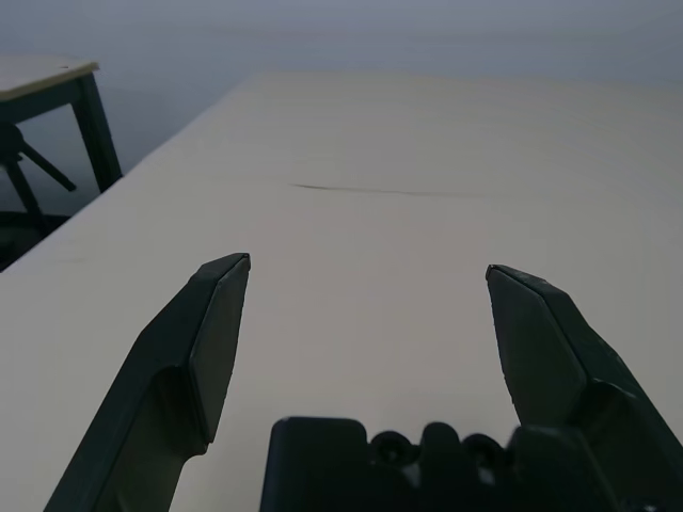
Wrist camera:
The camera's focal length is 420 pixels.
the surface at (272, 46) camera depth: 108cm
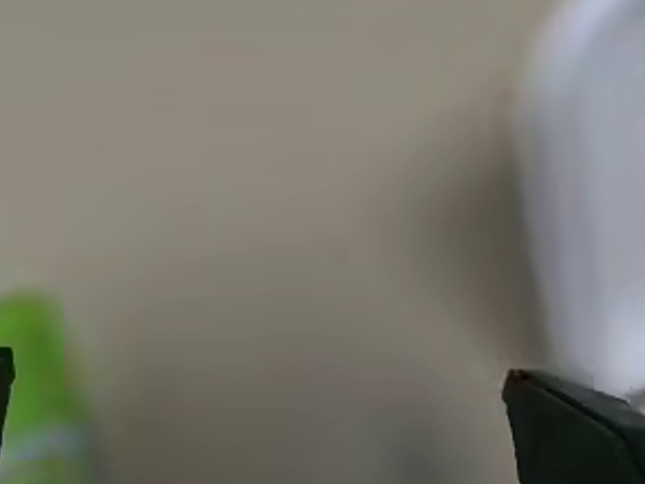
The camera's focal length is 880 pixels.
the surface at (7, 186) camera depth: 20cm
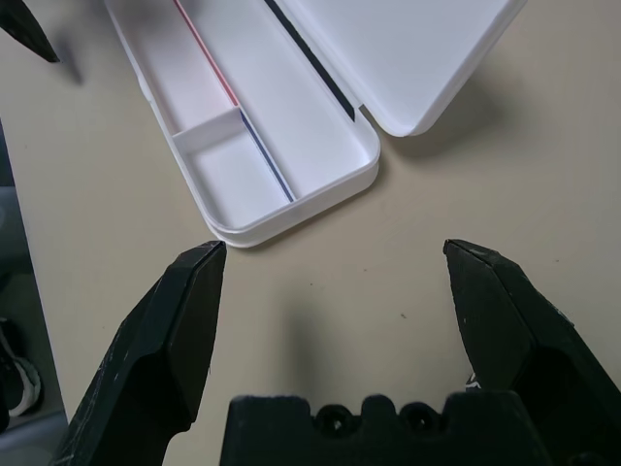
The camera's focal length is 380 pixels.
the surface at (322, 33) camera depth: 19cm
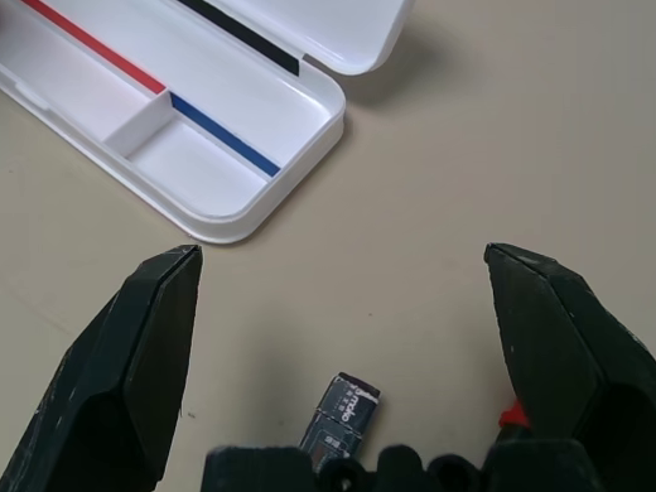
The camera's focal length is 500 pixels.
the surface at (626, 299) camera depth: 18cm
